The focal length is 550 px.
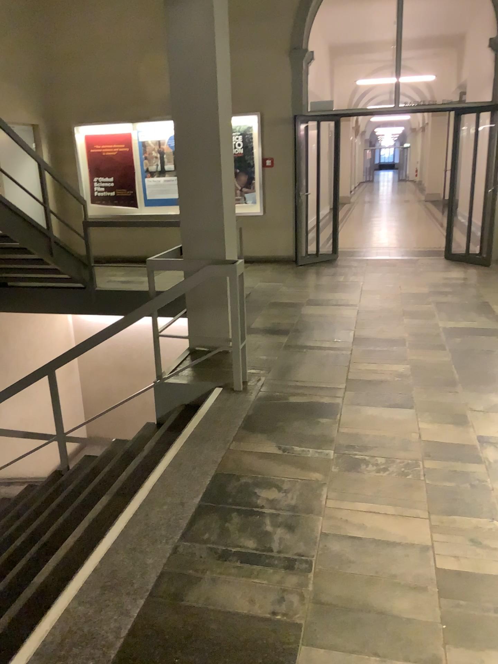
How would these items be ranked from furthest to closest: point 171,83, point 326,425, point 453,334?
point 453,334 > point 171,83 > point 326,425

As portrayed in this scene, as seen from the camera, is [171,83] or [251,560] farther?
[171,83]

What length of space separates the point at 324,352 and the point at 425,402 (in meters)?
1.13

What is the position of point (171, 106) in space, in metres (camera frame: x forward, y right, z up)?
(4.26, -0.59, 1.69)

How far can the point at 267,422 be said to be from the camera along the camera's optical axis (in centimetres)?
338

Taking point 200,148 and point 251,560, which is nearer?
point 251,560

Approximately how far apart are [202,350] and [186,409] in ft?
1.91

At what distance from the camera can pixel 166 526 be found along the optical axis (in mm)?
2420

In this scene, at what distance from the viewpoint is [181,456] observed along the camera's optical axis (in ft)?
9.88

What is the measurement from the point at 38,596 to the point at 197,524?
0.70 meters

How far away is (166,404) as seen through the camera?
4031 mm

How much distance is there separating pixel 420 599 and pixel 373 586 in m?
0.17

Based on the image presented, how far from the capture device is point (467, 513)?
2430 millimetres

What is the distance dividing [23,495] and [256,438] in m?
2.11

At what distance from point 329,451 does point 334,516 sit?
0.58m

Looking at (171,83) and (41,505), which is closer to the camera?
(41,505)

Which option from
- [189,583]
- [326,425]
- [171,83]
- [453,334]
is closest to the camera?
[189,583]

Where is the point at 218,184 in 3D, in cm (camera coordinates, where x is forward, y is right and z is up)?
(434, -24, 111)

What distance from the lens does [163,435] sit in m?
3.59

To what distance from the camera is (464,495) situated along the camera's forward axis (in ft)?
8.40

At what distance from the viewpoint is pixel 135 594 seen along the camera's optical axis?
2.04 meters

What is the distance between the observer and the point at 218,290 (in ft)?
14.8

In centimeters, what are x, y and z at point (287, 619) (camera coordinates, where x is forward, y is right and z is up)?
(190, 14, -102)
